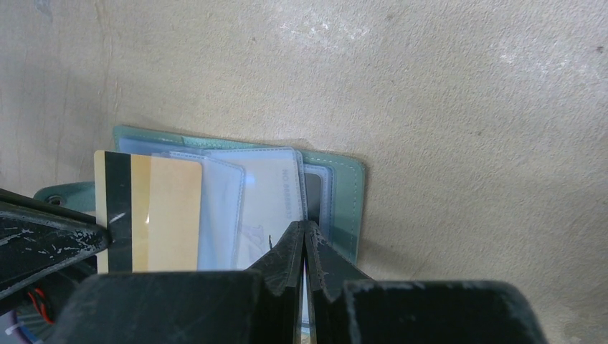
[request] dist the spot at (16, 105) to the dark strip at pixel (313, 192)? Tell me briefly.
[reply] approx 241 mm
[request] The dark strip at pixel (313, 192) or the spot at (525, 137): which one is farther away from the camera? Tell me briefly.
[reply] the dark strip at pixel (313, 192)
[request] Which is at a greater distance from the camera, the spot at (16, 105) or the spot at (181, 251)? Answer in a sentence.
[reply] I think the spot at (16, 105).
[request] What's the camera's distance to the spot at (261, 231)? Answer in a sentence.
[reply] The depth is 165 mm.
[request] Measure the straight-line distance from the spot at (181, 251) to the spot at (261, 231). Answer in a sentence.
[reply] The distance is about 50 mm.
